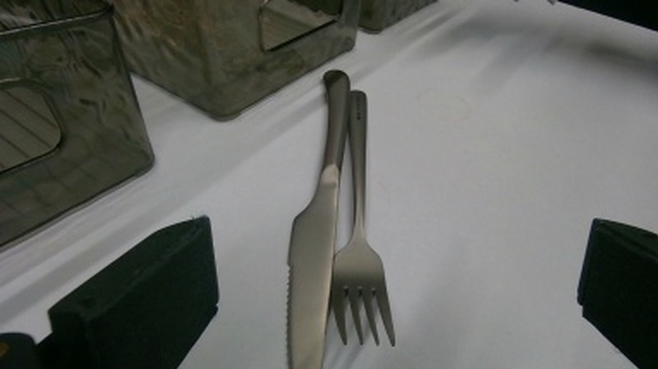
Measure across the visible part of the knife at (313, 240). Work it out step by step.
True size ≈ 2.0 cm
Edge pixels: (290, 238), (333, 242)
Size in the image = √((333 - 290)² + (242 - 238)²) = 43 px
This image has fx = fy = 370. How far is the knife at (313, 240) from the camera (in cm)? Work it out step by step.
Distance = focal length · true size / size in the image = 370 · 2.0 / 43 = 17.2 cm
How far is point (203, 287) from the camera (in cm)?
8.1
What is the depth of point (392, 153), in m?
0.230
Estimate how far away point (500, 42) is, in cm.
37.1
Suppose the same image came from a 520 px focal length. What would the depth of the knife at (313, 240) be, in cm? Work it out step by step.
Distance = focal length · true size / size in the image = 520 · 2.0 / 43 = 24.2 cm
